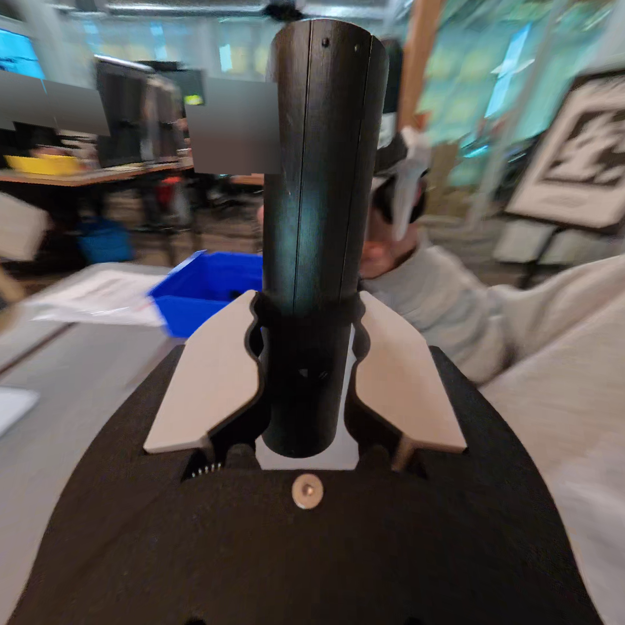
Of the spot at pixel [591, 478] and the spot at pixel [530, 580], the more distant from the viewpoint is the spot at pixel [591, 478].
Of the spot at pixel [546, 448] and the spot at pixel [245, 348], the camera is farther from the spot at pixel [546, 448].
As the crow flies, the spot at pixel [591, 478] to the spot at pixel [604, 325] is 13.5 centimetres.
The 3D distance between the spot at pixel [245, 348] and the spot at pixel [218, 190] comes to 505.9 centimetres.
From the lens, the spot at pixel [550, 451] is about 24.8 centimetres away.
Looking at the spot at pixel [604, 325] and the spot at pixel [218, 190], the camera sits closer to the spot at pixel [604, 325].
